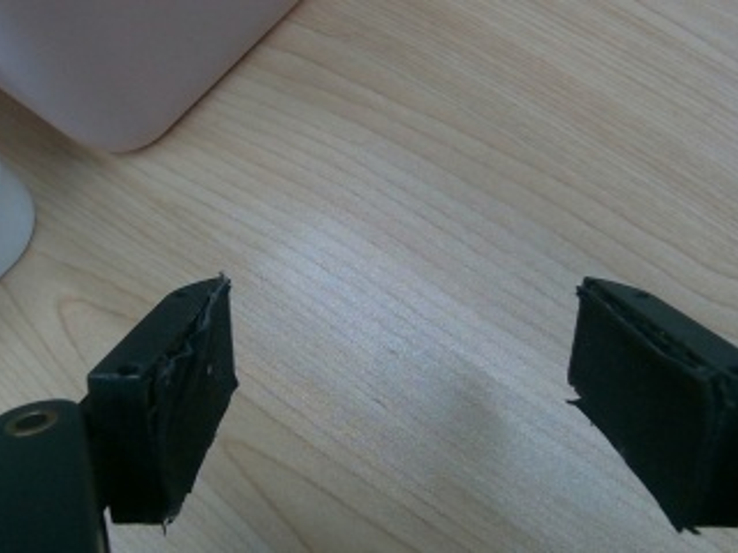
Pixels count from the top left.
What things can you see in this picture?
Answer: Two black gripper fingers, a pale pinkish object with a rounded corner, a whitish rounded object, a tabletop
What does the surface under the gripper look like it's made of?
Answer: Light wood or wood-look laminate
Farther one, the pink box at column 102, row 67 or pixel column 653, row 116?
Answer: Looks like pixel column 653, row 116.
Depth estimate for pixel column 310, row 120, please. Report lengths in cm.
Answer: 17.3 cm or so.
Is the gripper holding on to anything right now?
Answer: No, nothing
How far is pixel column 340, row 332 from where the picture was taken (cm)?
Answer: Pixel column 340, row 332 sits about 14.8 cm away.
